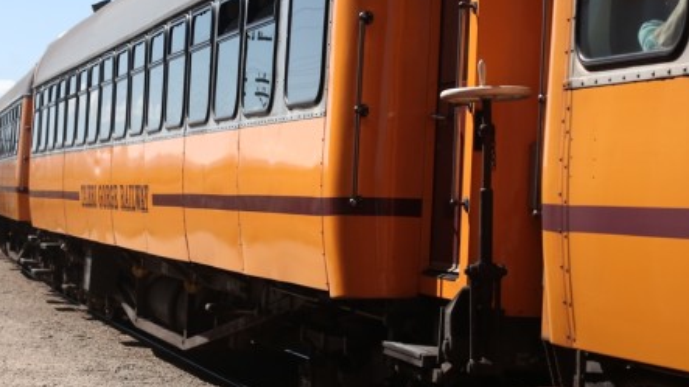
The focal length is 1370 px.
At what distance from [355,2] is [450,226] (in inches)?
51.7

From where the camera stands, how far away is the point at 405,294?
24.2 feet

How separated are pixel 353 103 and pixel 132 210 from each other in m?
5.86

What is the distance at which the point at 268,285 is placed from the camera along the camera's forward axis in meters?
9.45

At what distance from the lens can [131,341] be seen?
50.1 ft

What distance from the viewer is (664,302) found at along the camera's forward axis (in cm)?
466

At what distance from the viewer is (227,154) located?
31.7 ft

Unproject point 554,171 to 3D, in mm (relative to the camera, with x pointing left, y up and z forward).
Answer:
(-806, 84, 5319)

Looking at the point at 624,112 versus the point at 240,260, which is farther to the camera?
the point at 240,260

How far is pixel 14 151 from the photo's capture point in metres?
25.3

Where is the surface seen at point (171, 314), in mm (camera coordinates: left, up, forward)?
(1672, -1175, 13196)

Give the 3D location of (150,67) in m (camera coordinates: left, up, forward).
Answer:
(1.80, 1.17, 12.61)

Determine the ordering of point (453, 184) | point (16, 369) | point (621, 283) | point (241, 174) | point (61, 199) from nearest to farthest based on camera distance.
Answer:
1. point (621, 283)
2. point (453, 184)
3. point (241, 174)
4. point (16, 369)
5. point (61, 199)

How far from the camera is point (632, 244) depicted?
4.80 meters

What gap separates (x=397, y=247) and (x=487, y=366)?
118cm

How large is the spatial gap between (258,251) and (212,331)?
89.4 inches

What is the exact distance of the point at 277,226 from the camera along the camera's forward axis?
8.44 metres

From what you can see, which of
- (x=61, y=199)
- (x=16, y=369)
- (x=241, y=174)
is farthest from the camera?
(x=61, y=199)

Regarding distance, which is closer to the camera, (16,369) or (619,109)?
(619,109)

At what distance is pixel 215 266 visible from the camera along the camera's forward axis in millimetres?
9945

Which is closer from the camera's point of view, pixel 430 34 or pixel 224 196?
pixel 430 34

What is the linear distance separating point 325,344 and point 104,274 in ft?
27.1

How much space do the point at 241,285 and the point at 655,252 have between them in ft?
18.8
